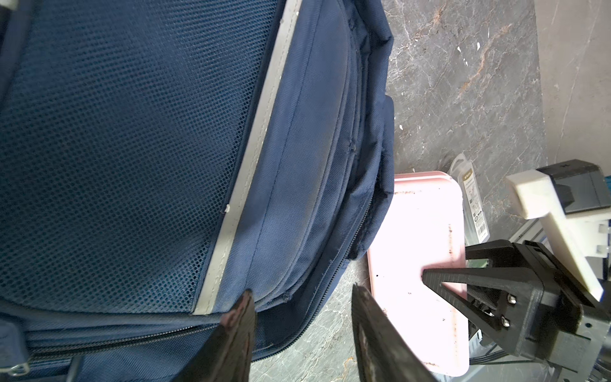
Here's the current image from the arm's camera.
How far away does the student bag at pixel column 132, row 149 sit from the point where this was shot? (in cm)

9.6 centimeters

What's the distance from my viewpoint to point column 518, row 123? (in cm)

37.6 centimeters

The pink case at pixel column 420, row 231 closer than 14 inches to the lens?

yes

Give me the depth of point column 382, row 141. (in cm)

17.2 centimeters

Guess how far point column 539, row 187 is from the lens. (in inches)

6.2 inches

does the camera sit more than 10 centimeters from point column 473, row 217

yes

